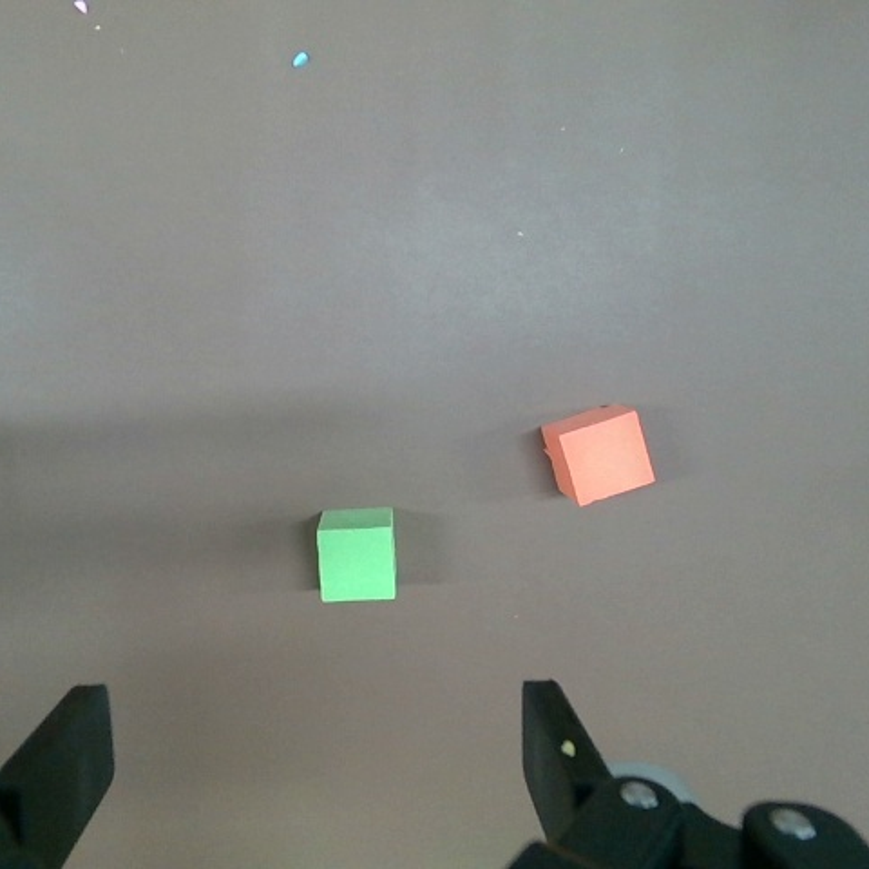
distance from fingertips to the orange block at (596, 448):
16.4 inches
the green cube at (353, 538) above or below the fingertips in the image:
above
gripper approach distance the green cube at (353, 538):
15.0 inches
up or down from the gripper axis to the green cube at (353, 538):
down
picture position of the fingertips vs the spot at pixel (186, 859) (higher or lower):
higher
